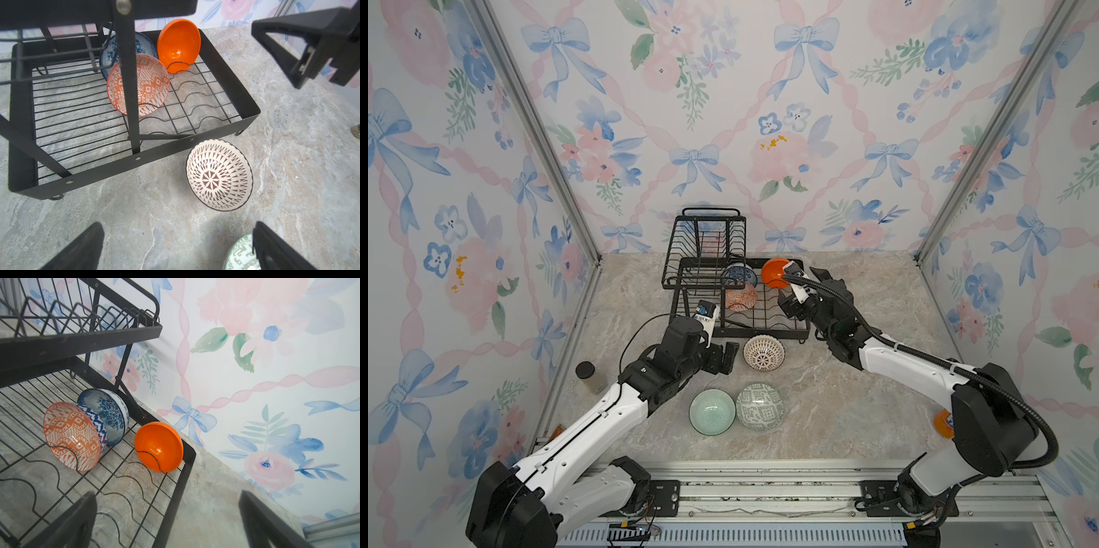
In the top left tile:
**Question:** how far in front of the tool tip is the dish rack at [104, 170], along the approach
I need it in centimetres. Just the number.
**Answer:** 12

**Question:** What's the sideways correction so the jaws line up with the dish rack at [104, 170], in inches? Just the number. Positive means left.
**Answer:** 4

